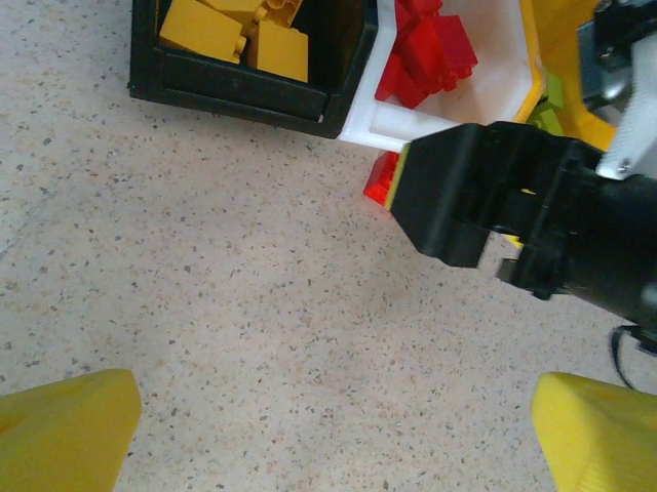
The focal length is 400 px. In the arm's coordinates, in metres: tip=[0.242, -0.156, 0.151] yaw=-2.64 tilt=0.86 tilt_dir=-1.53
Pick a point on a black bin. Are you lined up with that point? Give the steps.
Black bin: pixel (167, 76)
Where the gripper would land if lowered straight down: (216, 371)
Offset right in the image ≈ -0.044 m
Offset up in the image ≈ 0.145 m
Image right, in the arm's axes = (cos(yaw), sin(yaw)) = (cos(-2.64), sin(-2.64)) = (-0.877, -0.481)
Image up, in the arm's axes = (-sin(yaw), cos(yaw)) = (0.481, -0.877)
Move = offset right * image right + offset up * image up = -0.044 * (-0.877, -0.481) + 0.145 * (0.481, -0.877) = (0.108, -0.106) m
Goal = tip + move = (0.242, -0.156) + (0.108, -0.106) = (0.350, -0.262) m
Length of the move = sqrt(0.108^2 + (-0.106)^2) = 0.151 m
Lined up (within 0.02 m)? 0.151 >= 0.02, so no
